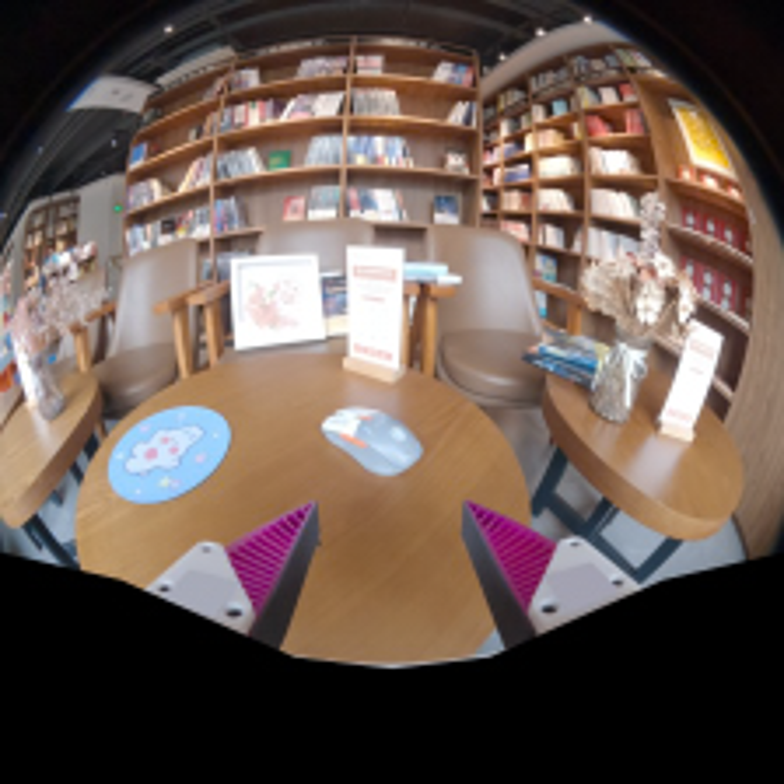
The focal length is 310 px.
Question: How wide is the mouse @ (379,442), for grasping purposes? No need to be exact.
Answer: Around 6cm, I'd say.

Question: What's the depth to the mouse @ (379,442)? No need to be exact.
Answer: 33cm or so.

